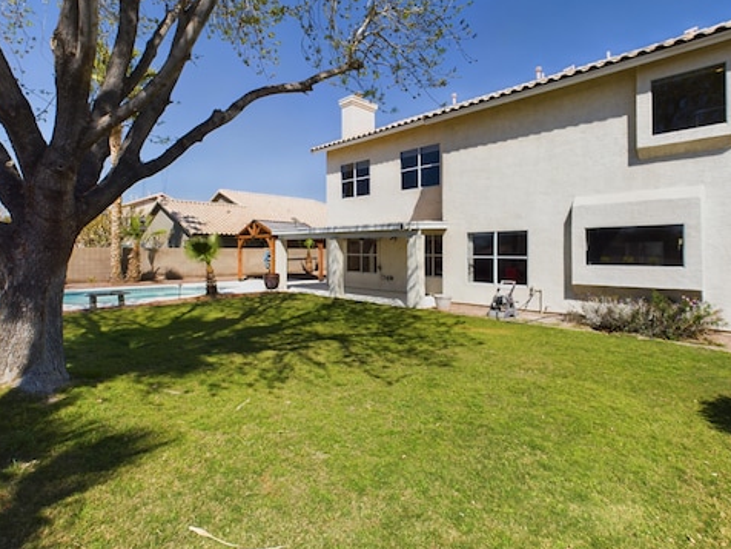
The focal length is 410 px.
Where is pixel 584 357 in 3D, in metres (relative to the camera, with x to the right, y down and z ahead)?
(4.09, 1.56, 7.80)

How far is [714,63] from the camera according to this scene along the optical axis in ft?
31.9

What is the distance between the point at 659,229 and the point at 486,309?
5141 mm

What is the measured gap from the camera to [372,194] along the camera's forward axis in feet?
59.7

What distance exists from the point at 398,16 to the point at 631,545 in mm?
8584

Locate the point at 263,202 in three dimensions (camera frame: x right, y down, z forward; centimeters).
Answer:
(-965, -676, 3823)

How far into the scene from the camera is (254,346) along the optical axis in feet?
27.9

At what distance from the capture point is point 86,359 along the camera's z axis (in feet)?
23.7

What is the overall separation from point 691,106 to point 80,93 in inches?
493

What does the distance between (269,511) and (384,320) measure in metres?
8.65

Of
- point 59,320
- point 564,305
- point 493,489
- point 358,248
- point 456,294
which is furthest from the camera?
point 358,248

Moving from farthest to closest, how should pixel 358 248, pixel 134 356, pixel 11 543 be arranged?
1. pixel 358 248
2. pixel 134 356
3. pixel 11 543

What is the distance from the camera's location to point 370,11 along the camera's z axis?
25.5 ft

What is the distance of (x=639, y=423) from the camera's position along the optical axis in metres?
4.86

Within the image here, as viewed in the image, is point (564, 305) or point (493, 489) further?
point (564, 305)

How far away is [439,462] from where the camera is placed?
3892 mm

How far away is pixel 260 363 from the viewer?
7201 mm

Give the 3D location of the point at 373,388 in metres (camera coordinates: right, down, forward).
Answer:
(0.11, 1.66, 5.99)

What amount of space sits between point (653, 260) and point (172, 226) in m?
29.4

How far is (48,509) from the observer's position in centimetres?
302

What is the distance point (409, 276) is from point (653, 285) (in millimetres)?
6814

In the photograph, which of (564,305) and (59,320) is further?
(564,305)

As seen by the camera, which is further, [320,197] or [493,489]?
[320,197]
